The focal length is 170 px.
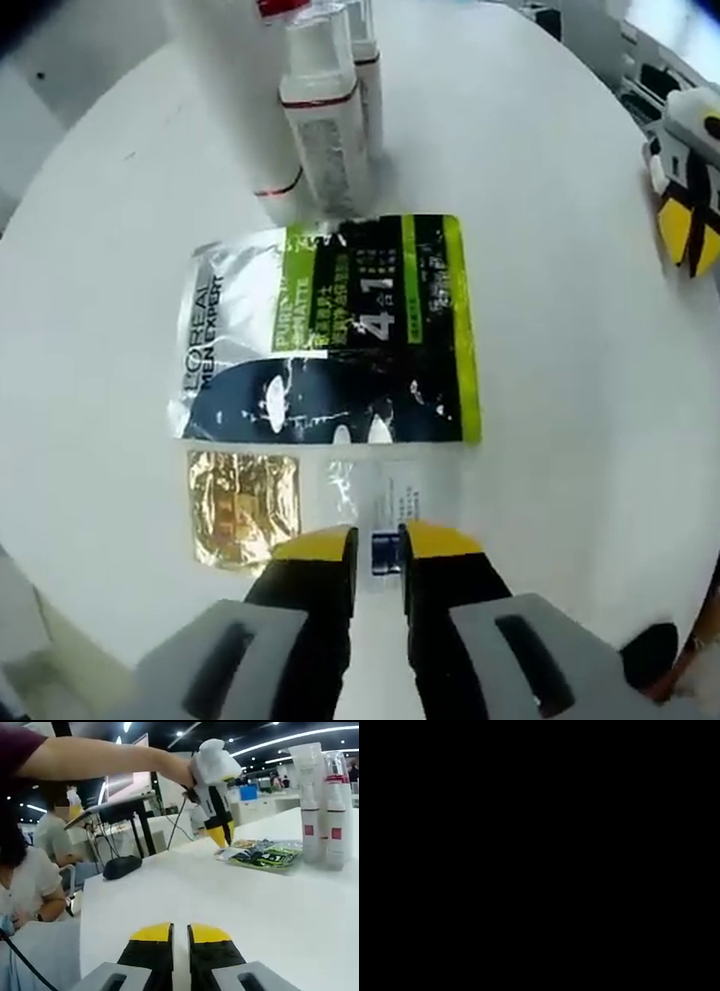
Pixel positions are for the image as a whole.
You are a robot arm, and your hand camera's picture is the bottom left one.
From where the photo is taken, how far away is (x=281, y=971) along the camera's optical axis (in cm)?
8.0

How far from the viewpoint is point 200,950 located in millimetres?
81

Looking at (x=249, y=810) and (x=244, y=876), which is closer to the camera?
(x=244, y=876)

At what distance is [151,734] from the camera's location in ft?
10.369

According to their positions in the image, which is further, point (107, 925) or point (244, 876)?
point (244, 876)

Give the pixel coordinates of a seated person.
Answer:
(17, 878)

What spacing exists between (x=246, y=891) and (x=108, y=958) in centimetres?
17.2

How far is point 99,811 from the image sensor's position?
0.416 metres

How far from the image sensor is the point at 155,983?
57 millimetres

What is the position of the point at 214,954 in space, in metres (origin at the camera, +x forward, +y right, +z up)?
(0.076, 0.018, -0.051)

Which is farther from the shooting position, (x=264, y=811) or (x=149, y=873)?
(x=264, y=811)

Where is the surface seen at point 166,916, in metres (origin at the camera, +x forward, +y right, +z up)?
(0.184, -0.015, -0.068)

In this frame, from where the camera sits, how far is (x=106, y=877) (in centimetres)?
34.0

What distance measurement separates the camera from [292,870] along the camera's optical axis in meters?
0.203

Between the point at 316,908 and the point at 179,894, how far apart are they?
172 mm

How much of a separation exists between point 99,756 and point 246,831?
0.452m

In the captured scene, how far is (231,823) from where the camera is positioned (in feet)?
1.103

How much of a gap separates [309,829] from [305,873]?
64 millimetres
